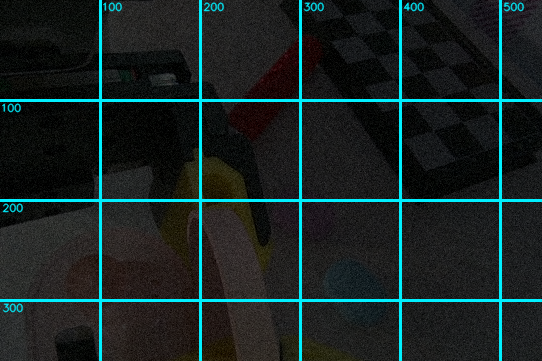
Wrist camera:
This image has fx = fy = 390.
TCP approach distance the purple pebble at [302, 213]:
253 mm.
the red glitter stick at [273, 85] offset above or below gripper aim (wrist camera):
Up: 11 mm.
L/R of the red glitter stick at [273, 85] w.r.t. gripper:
Right.
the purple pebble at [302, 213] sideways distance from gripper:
Right: 38 mm.
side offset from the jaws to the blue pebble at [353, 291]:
Right: 78 mm.
